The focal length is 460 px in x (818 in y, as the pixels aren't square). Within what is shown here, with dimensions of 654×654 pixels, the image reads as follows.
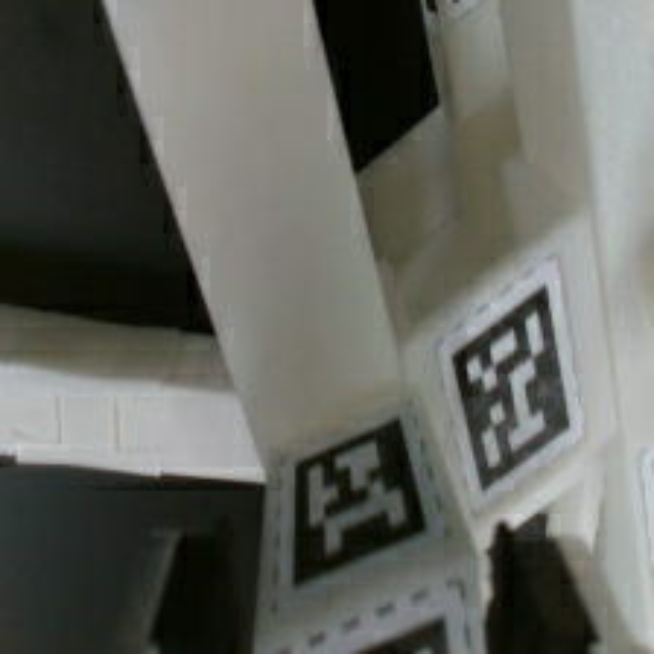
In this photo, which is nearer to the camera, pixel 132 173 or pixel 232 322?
pixel 232 322

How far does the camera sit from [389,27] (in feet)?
0.579

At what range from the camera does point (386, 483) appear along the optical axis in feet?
0.275

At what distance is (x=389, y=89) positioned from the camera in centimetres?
18.1

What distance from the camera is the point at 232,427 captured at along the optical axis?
0.166 m

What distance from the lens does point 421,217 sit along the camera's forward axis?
0.185 metres

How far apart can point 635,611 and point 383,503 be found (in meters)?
0.082

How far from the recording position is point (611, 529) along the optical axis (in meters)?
0.116

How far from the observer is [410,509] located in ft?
0.256

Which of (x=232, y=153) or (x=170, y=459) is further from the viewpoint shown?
(x=170, y=459)

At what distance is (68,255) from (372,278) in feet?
0.462

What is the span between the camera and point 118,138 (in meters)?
0.173

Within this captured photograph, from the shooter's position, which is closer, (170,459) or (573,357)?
(573,357)

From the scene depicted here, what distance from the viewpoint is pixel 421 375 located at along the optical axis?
10.0 cm

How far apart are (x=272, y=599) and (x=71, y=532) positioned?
0.163m

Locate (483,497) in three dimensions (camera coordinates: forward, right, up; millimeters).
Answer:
(107, 35, -23)

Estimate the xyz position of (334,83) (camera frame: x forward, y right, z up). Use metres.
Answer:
(0.181, 0.001, 0.053)

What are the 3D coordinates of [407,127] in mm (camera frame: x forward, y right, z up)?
(184, 30, 44)

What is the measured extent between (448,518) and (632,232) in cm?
5.6

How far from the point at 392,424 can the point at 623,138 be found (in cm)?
5.6

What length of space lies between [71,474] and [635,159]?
0.205 m
